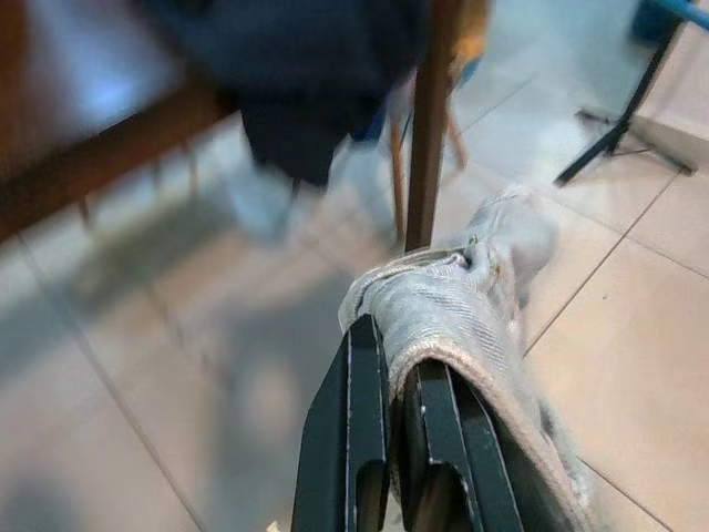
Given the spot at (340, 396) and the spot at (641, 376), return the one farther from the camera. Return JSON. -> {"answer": "spot at (641, 376)"}
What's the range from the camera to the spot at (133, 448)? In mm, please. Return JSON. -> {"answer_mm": 878}
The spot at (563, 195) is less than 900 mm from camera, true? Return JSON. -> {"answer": false}
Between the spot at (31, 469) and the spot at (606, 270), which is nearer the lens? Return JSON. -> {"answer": "spot at (31, 469)"}
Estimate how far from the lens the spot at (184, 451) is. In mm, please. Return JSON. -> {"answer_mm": 867}
